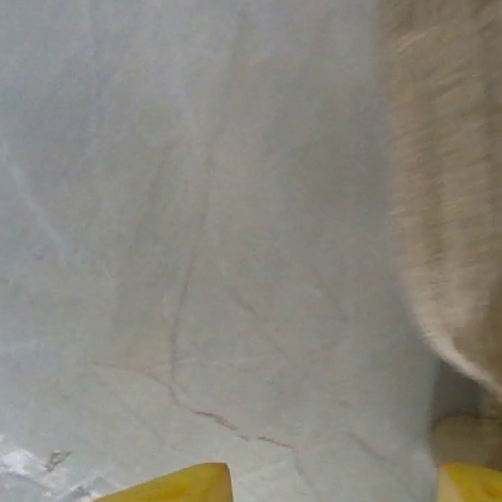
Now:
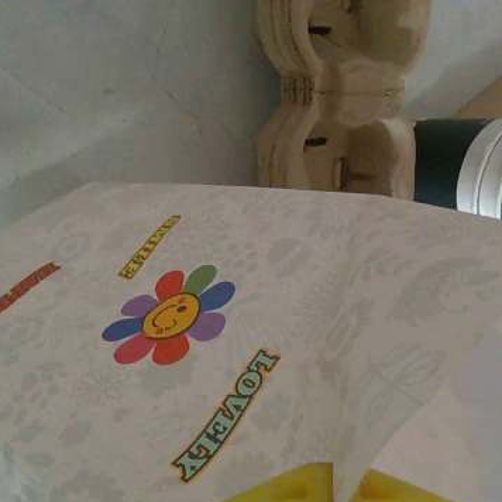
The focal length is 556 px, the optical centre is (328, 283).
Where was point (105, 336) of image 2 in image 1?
out of view
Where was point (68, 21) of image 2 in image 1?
out of view
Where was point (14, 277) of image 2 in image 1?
out of view
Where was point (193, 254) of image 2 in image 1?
out of view
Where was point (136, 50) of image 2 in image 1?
[115, 352]
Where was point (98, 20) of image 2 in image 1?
[4, 316]
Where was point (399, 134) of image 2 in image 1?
out of view
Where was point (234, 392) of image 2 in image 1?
out of view
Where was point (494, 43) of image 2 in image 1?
out of view
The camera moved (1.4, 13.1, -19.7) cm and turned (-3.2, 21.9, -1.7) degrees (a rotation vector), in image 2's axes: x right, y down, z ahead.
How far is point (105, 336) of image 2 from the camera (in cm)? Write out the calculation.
Same point in image 1: out of view, so can't triangulate
Depth ≈ 16.8 cm
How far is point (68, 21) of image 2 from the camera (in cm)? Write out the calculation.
Same point in image 1: out of view, so can't triangulate
Depth ≈ 26.8 cm
